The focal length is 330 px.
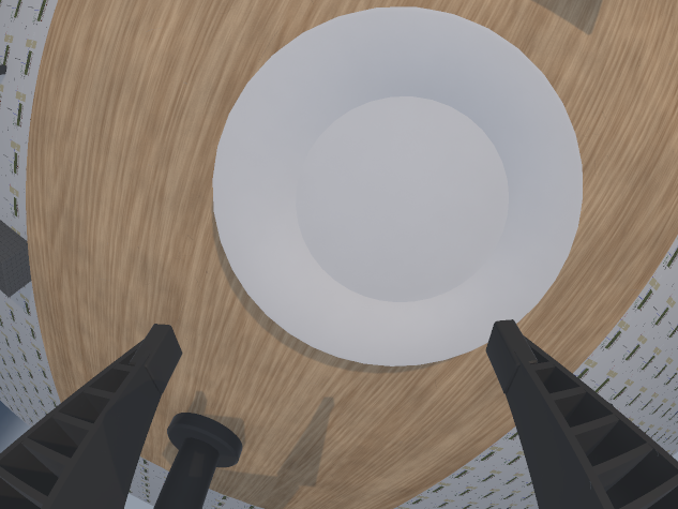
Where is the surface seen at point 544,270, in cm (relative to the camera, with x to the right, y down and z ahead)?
(13.5, 1.1, 18.7)

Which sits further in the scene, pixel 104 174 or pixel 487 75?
pixel 104 174

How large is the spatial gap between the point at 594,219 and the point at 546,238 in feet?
0.166

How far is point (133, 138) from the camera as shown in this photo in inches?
7.32

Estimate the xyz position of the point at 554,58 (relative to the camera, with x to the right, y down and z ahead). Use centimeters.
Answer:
(12.8, -11.7, 14.3)

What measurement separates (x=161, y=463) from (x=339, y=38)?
57.5 centimetres

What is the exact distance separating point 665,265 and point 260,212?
168.5 centimetres

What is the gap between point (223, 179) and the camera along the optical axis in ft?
0.588

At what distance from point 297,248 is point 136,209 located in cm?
12.5

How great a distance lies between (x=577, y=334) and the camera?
0.225 m

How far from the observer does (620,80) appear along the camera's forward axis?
0.456ft

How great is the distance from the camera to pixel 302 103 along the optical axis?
0.533 ft

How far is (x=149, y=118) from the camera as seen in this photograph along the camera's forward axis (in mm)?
179

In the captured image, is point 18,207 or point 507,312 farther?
point 18,207

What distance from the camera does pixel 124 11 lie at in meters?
0.146

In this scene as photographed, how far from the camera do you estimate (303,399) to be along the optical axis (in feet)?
0.904

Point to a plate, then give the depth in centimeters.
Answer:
(397, 185), 18.4 centimeters
